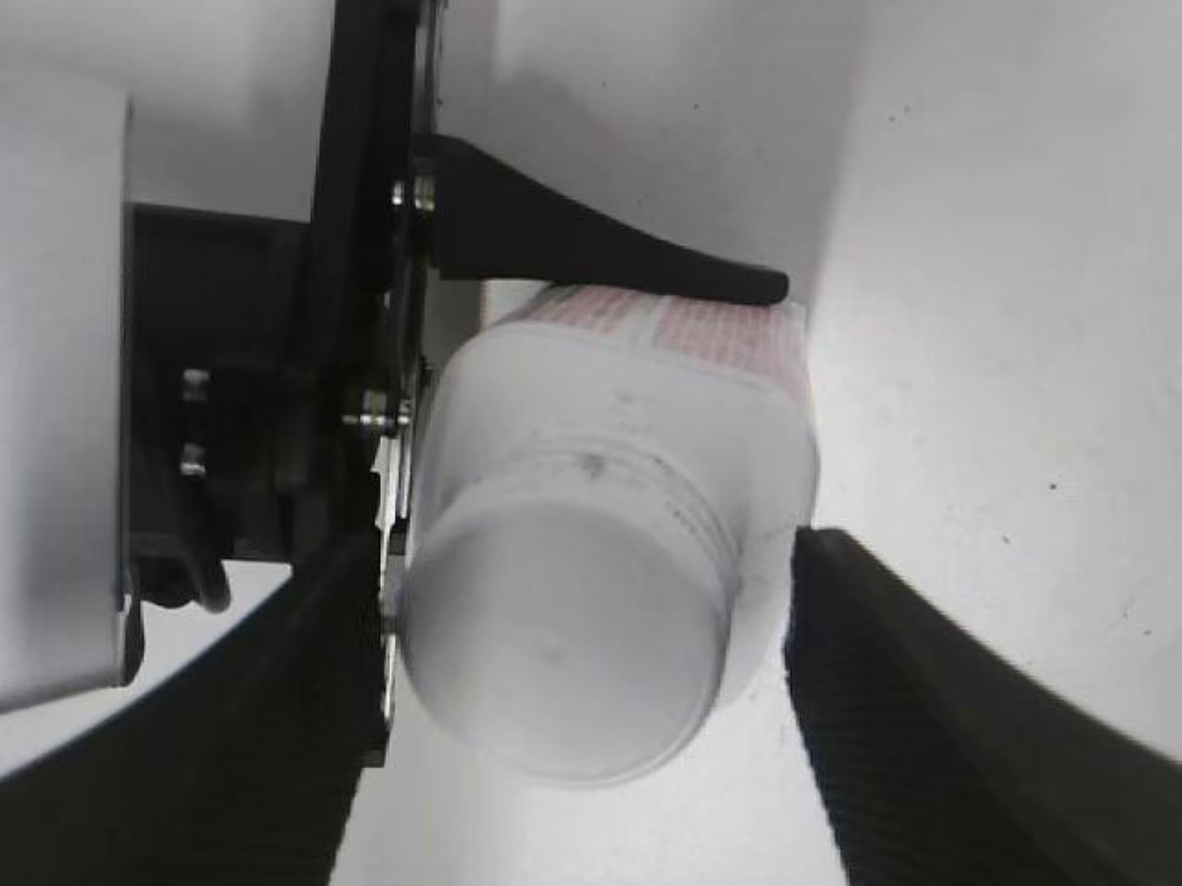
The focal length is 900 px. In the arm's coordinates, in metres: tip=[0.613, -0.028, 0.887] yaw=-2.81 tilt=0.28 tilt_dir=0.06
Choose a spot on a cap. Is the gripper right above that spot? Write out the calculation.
Cap: at (564, 637)
Where the gripper would land: (587, 599)
Gap right in the image ≈ 0.003 m
Gap up in the image ≈ 0.008 m (measured in the arm's xy plane; from this camera angle, the point appears below the landing spot)
Image right, in the arm's axes = (cos(yaw), sin(yaw)) = (cos(-2.81), sin(-2.81)) = (-0.946, -0.326)
Image up, in the arm's axes = (-sin(yaw), cos(yaw)) = (0.326, -0.946)
Move = gap right × image right + gap up × image up = 0.003 × (-0.946, -0.326) + 0.008 × (0.326, -0.946) = (0.000, -0.009) m
Target = tip + move = (0.613, -0.028) + (0.000, -0.009) = (0.613, -0.037) m
Distance to move = √(0.000² + (-0.009)²) = 0.009 m
Lined up (within 0.02 m)? 0.009 < 0.02, so yes
